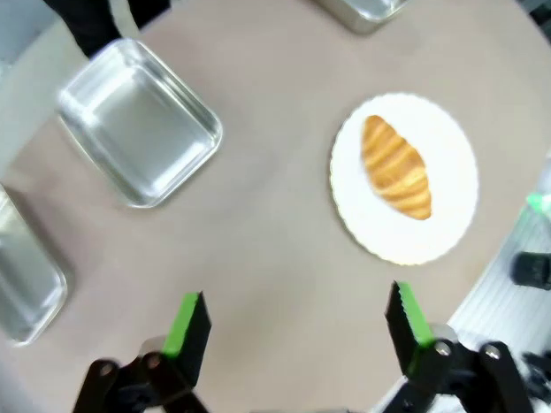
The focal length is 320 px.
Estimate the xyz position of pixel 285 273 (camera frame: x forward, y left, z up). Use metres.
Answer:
(0.368, -0.011, -0.078)

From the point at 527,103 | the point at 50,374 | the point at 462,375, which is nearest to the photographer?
the point at 462,375

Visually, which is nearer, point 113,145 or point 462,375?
point 462,375

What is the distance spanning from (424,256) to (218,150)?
0.289 m

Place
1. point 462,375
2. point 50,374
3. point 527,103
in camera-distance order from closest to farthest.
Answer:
point 462,375
point 50,374
point 527,103

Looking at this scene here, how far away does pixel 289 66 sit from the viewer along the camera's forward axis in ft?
1.274

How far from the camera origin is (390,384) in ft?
1.239

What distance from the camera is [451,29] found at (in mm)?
436

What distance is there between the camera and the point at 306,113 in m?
0.386

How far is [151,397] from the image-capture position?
0.087 meters

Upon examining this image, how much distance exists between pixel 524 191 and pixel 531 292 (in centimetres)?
32.4

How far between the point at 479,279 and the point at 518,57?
0.450 m

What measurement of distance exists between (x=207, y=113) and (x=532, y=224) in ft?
2.471

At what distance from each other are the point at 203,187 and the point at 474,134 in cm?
40.3

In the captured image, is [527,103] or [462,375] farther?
[527,103]

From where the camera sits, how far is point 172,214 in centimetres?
35.5

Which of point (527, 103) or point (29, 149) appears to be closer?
point (29, 149)

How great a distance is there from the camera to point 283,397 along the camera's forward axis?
1.168 feet

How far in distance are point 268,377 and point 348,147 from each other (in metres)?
0.296

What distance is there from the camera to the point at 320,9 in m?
0.402

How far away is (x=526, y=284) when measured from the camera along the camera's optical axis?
52.9 cm

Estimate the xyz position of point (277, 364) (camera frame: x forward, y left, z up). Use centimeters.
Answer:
(35.8, -0.2, -19.2)

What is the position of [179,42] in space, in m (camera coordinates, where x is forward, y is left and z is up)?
(0.370, 0.124, 0.214)
